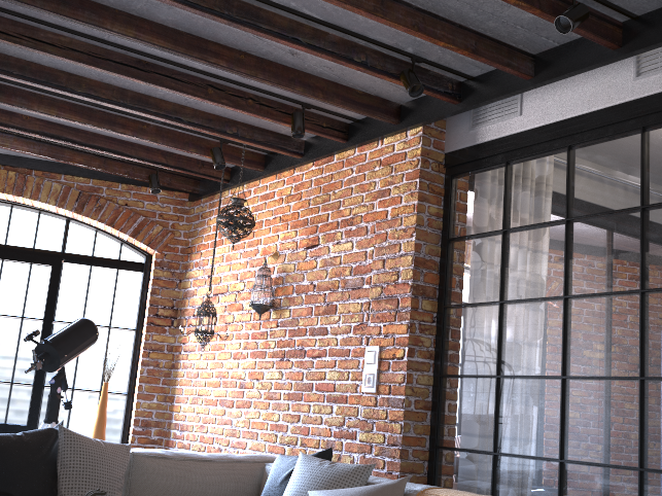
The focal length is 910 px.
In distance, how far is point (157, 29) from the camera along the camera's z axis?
4433 millimetres

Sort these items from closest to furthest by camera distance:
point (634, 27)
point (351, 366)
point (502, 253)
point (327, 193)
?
1. point (634, 27)
2. point (502, 253)
3. point (351, 366)
4. point (327, 193)

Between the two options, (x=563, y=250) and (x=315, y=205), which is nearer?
(x=563, y=250)

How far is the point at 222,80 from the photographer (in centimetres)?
511

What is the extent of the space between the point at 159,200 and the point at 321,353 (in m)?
2.56

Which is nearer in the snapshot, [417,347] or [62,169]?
[417,347]

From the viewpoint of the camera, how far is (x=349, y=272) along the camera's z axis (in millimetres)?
5505

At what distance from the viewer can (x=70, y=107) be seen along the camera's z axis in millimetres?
5747

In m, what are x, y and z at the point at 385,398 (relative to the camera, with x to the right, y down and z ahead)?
(0.30, 0.82, 5.01)

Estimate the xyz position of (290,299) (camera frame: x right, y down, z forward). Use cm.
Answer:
(-26, 34, 600)

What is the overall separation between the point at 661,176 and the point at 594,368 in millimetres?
907

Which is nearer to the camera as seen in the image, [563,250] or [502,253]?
[563,250]

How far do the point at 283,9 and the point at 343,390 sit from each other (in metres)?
2.28

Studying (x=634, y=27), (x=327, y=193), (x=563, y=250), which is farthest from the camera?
(x=327, y=193)

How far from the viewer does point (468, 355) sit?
483 centimetres

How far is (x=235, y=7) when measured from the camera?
410 centimetres

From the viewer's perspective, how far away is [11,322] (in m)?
42.8

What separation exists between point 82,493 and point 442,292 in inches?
83.9

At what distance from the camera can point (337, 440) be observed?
532 centimetres

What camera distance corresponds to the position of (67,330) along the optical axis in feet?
20.8

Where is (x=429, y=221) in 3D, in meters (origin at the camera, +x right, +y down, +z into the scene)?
(0.55, -0.15, 5.12)

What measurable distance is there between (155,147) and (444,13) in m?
3.11

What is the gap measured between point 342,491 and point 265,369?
6.43 ft
